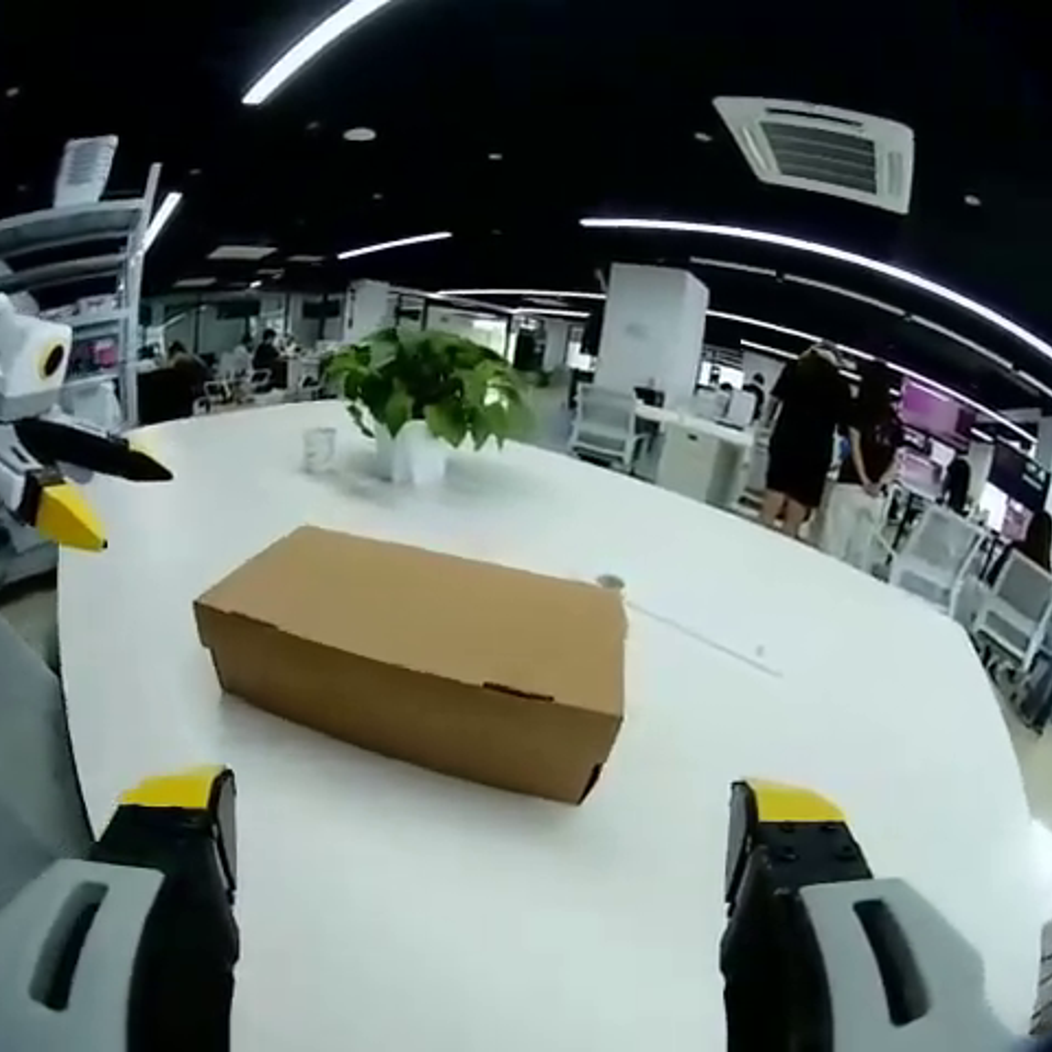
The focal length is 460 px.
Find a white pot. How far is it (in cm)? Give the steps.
Pixel: (408, 459)
Opposite edges: (378, 453), (448, 453)
Size in the image = 448 - 378 = 70 px
Real size: about 13.4 cm
Depth = focal length * real size / size in the image = 460 * 13.4 / 70 = 88.1 cm
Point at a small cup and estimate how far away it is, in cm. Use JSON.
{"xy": [321, 439], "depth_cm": 86.4}
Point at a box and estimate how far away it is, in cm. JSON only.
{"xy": [472, 669], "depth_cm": 26.3}
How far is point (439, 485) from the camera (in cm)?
87.6
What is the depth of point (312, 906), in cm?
19.1
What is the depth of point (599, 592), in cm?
36.2
